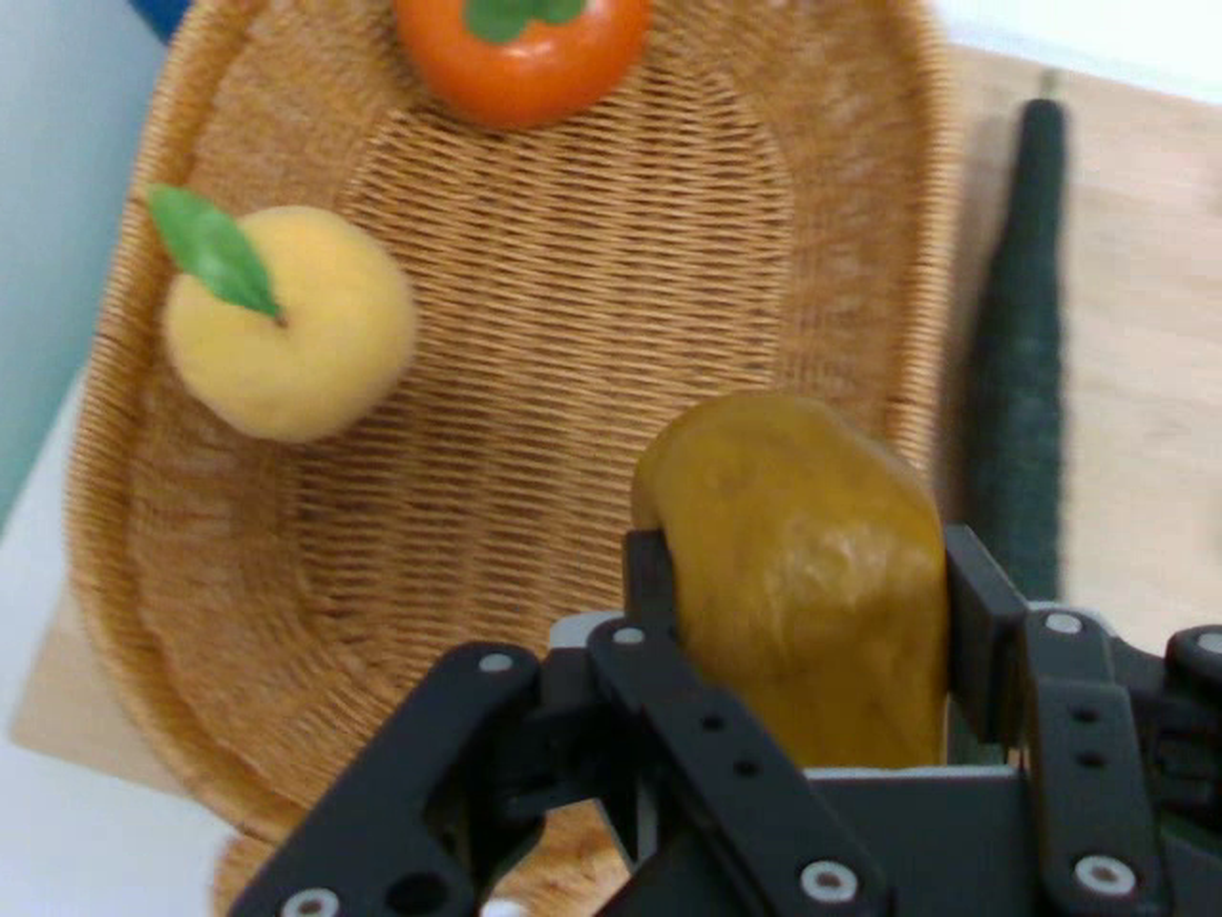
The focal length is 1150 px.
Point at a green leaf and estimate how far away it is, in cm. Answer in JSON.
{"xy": [205, 239], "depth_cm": 36.3}
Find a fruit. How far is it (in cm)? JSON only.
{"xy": [804, 535], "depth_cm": 16.8}
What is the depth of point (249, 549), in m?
0.40
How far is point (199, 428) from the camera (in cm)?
40.0
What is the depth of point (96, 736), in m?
0.43
